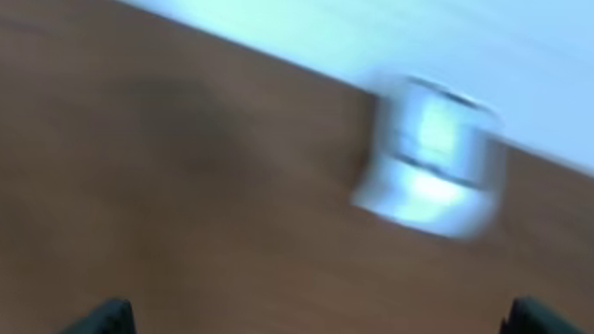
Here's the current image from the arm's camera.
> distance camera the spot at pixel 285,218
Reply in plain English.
From where the picture was taken, the spot at pixel 285,218 is about 50.5 centimetres away.
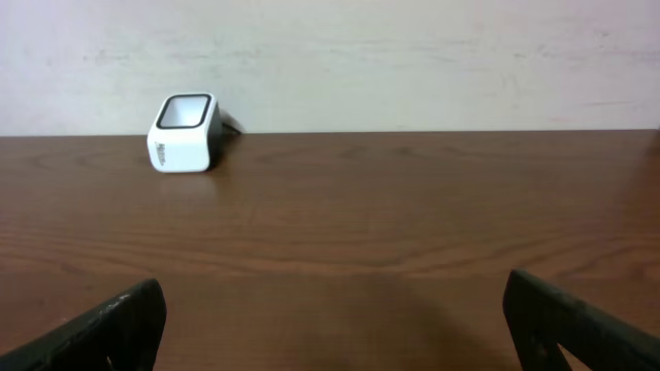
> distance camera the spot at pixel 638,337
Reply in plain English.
From where the picture was taken, the spot at pixel 638,337 is about 6.1 centimetres away.
